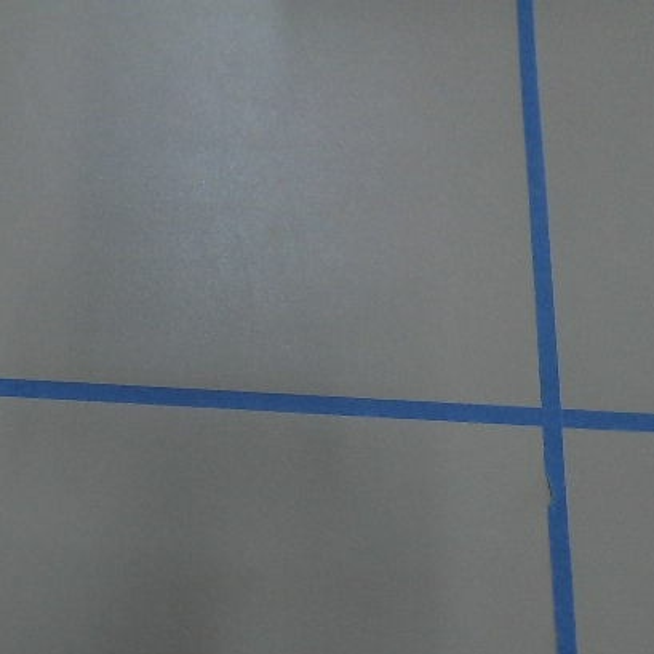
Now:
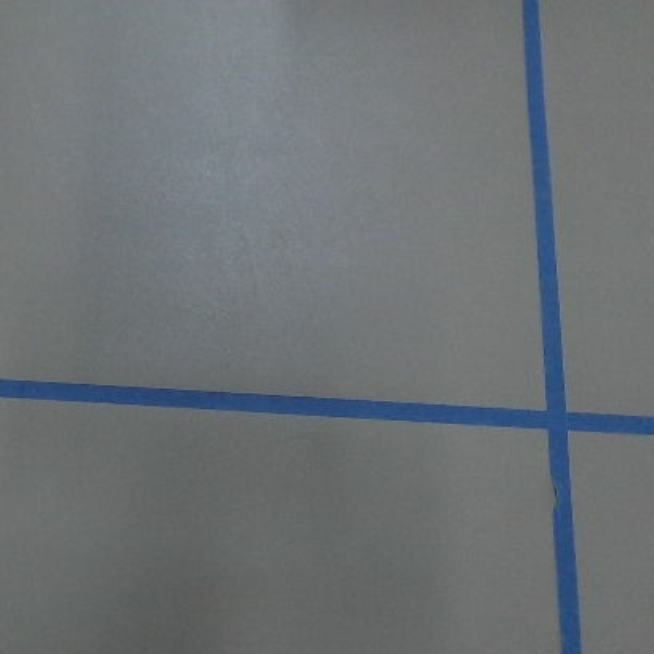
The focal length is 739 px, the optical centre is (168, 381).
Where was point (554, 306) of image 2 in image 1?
[548, 303]
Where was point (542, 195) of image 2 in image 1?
[537, 193]
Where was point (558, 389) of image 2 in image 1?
[553, 386]
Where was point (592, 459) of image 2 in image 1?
[587, 457]
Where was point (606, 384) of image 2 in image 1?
[601, 381]
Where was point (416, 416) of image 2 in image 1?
[411, 414]
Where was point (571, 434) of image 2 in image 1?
[566, 431]
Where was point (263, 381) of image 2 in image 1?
[257, 379]
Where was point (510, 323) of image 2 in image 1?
[505, 321]
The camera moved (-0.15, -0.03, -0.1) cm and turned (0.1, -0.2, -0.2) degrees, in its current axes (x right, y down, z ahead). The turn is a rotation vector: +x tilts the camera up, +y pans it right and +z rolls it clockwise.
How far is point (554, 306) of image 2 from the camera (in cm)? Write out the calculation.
Match in image 1: (548, 303)
Lens distortion: small
Corrected for the turn = (548, 303) rotated by (-0.1, 0.2, 0.2) degrees = (551, 305)
Disparity in x = 551 - 554 = -3 px, too small to triangulate
Estimated depth ≈ 40.4 cm
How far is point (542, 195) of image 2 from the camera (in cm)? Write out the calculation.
Match in image 1: (537, 193)
Lens distortion: small
Corrected for the turn = (537, 193) rotated by (-0.1, 0.2, 0.2) degrees = (541, 195)
Disparity in x = 541 - 542 = -1 px, too small to triangulate
Estimated depth ≈ 42.2 cm
